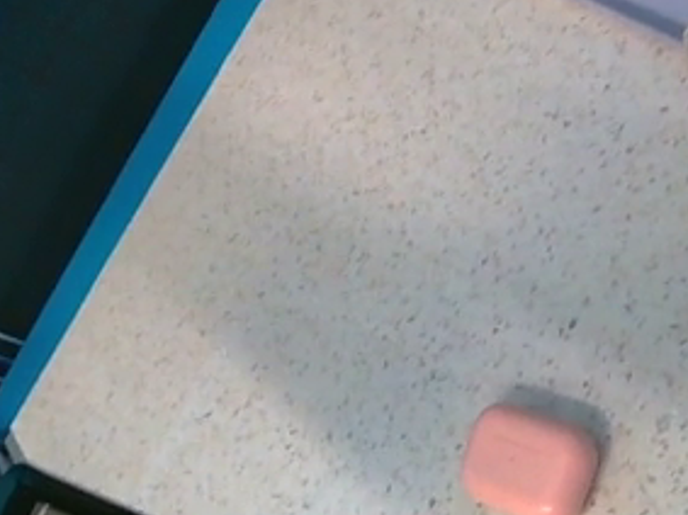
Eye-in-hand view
For this image, determine the depth of the pink case near (533, 465). [inches] Number only.
15.3
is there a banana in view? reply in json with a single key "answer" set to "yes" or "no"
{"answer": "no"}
Is the spot at (453, 402) more remote from the camera than the spot at (431, 154)? Answer yes or no.
no
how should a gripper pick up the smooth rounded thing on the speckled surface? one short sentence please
grip it gently by its opposite sides so it doesn't slip.
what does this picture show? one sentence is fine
a small pink rounded case sits on a light speckled surface with a blue edge, and there's a dark area beyond it.
